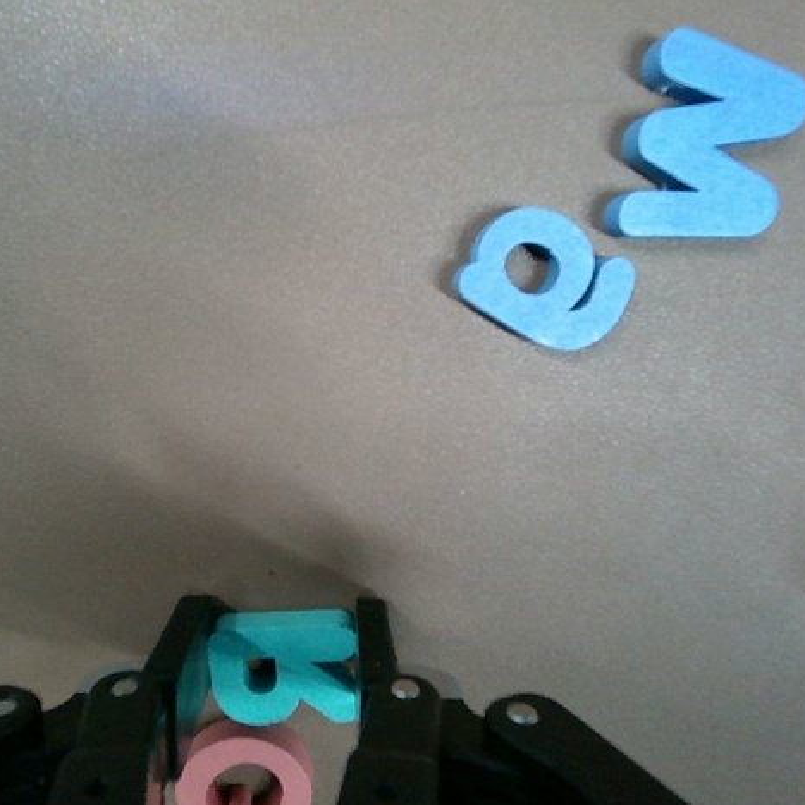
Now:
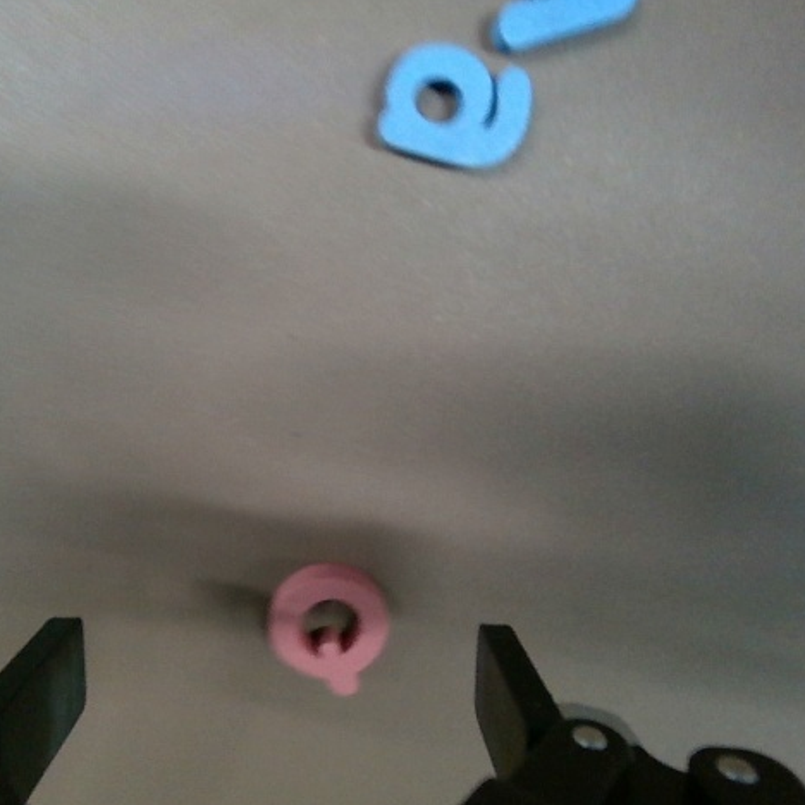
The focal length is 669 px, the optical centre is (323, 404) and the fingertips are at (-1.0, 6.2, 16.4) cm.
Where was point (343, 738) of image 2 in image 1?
out of view
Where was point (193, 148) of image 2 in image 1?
[247, 238]
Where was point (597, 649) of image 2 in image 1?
out of view
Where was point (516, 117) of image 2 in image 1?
[609, 309]
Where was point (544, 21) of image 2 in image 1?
[667, 216]
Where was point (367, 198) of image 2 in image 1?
[421, 344]
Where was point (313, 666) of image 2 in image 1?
out of view
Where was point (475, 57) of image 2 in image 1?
[584, 234]
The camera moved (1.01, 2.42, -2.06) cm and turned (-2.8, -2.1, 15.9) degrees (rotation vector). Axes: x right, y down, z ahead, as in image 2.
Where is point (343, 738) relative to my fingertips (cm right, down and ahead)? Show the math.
Match in image 1: out of view, so can't triangulate
Depth ≈ 20.0 cm
Right of the camera = (x − centre x) × depth ÷ focal length = (343 − 323) × 20.0 ÷ 669 = 0.6 cm
Down from the camera = (y − centre y) × depth ÷ focal length = (738 − 404) × 20.0 ÷ 669 = 10.0 cm
Offset = (right, down, depth) − fingertips = (0.6, 10.0, 20.0) − (-1.0, 6.2, 16.4) = (1.6, 3.8, 3.6) cm
If I closed now, would that point be between the fingertips? no
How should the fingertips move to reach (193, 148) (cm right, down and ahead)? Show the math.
Match in image 1: (247, 238)
Lens distortion: small
Without the rotation = (247, 238) rotated by (2.8, 2.1, -15.9) degrees = (223, 228)
Disparity in y = 228 − 148 = 80 px
Pixels from centre = 228 − 404 = -176 px
Depth = (focal length × move down − pixels from centre × move ahead) ÷ disparity = (669 × 2.42 − (-176) × (-2.06)) ÷ 80 = (1618.98 − 362.56) ÷ 80 = 1256.42 ÷ 80 = 15.7 cm
Right of the camera = (x − centre x) × depth ÷ focal length = (193 − 323) × 15.7 ÷ 669 = -3.1 cm
Down from the camera = (y − centre y) × depth ÷ focal length = (148 − 404) × 15.7 ÷ 669 = -6.0 cm
Offset = (right, down, depth) − fingertips = (-3.1, -6.0, 15.7) − (-1.0, 6.2, 16.4) = (-2.1, -12.2, -0.7) cm
If I closed now, would that point be between the fingertips? no
